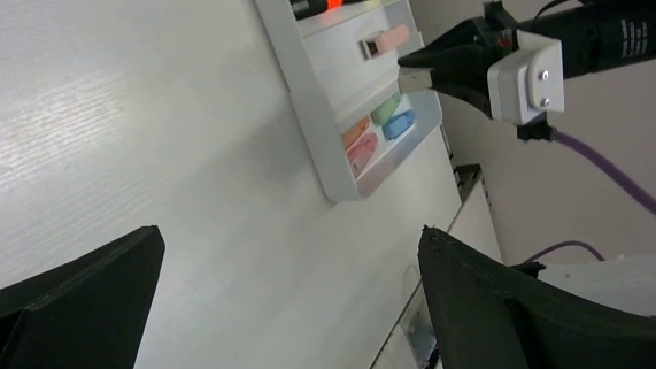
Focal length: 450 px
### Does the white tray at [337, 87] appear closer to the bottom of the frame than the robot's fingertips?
nope

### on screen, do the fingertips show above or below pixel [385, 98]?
below

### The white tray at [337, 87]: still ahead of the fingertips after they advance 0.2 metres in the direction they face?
yep

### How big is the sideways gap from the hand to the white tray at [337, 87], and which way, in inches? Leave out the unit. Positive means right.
+1.8

